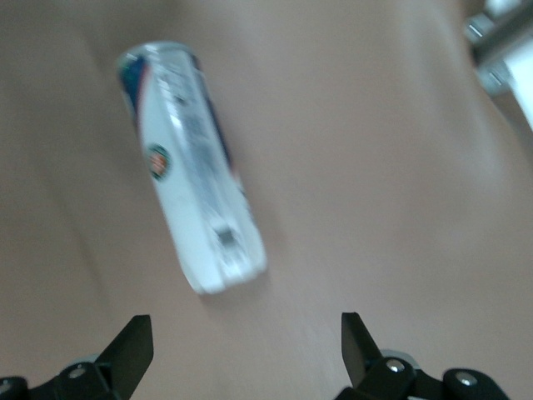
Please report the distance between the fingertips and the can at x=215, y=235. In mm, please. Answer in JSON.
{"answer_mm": 116}
